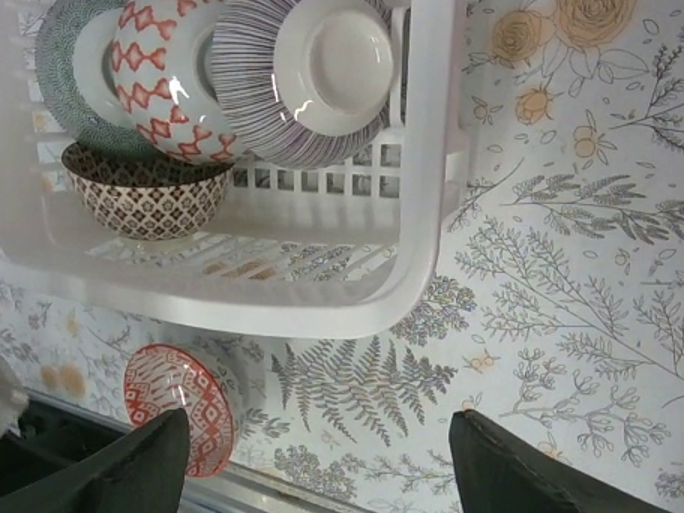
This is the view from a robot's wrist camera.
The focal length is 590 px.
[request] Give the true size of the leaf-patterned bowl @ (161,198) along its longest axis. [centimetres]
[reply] Approximately 9.0 cm.
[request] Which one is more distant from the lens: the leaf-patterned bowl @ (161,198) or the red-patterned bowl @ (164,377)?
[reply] The red-patterned bowl.
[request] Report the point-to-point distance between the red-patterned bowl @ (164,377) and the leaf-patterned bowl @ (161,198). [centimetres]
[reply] Approximately 21.3 cm.
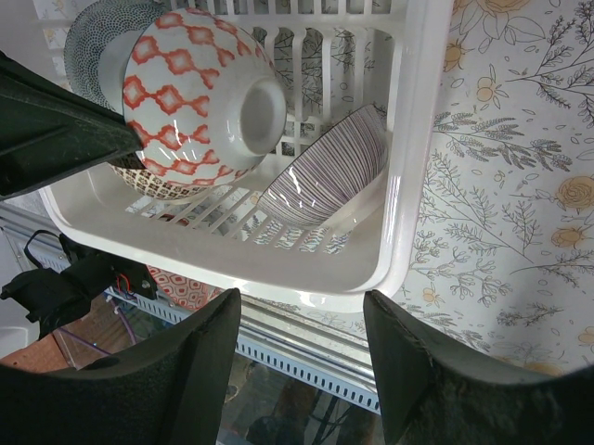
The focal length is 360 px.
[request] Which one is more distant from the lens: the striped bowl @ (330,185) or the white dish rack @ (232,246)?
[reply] The white dish rack.
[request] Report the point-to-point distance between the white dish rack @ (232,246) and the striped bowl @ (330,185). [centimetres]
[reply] Approximately 10.3 cm.
